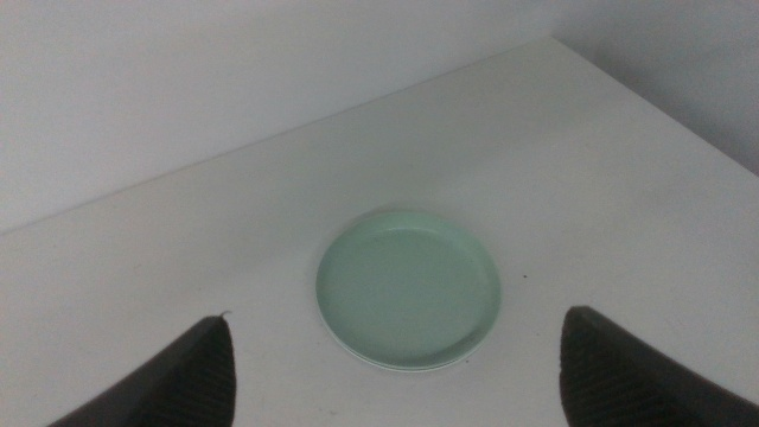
* **the top bowl located at (409, 288) left-right relation to gripper:** Right.
* **fingertip plane to the top bowl located at (409, 288):** 39.3 cm.
